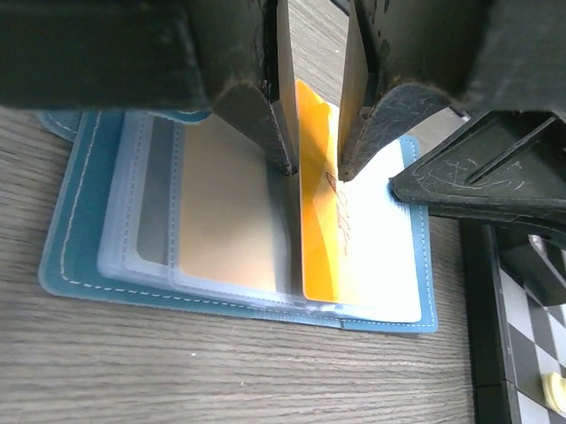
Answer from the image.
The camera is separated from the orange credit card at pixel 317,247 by 139 mm.
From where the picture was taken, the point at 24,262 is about 92 mm away.
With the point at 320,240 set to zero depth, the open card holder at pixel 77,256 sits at -43 mm.
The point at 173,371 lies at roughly 104 mm from the camera.
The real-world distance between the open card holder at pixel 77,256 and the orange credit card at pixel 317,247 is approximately 75 mm.
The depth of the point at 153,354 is 103 mm.
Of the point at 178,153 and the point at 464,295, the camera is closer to the point at 178,153.
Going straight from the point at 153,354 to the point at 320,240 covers 66 mm.
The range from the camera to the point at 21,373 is 85 mm.
